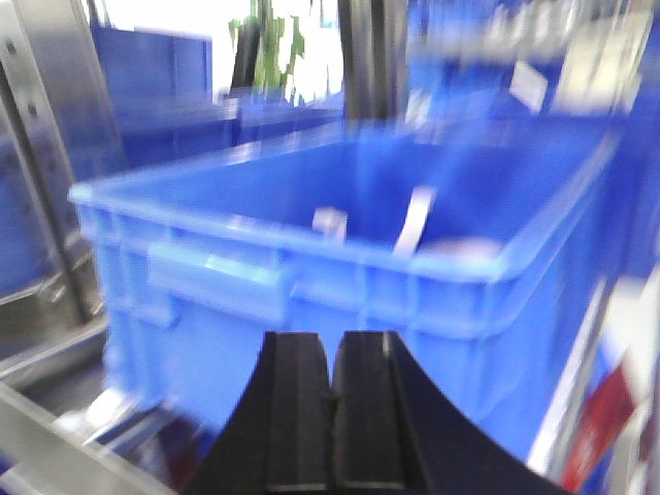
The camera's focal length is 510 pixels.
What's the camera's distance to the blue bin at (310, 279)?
272 mm
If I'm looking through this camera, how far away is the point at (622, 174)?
563 mm
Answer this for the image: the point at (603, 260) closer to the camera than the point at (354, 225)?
yes
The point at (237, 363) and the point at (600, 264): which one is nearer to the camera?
the point at (237, 363)
